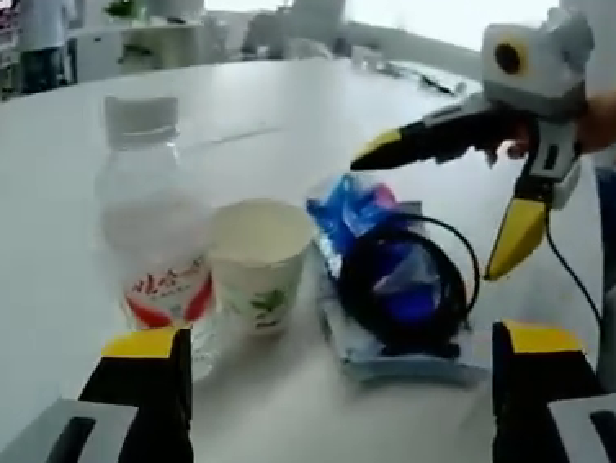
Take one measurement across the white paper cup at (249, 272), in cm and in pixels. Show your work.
Physical size ≈ 8.4 cm
Opposite edges: (237, 318), (270, 199)
Apparent size = √((270 - 237)² + (318 - 199)²) = 123 px
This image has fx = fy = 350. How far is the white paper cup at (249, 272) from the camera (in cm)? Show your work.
Depth = focal length × physical size / apparent size = 350 × 8.4 / 123 = 23.9 cm
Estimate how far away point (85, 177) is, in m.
0.364
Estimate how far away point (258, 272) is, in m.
0.186
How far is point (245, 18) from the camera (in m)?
3.392
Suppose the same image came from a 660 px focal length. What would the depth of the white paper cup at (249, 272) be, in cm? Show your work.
Depth = focal length × physical size / apparent size = 660 × 8.4 / 123 = 45.1 cm
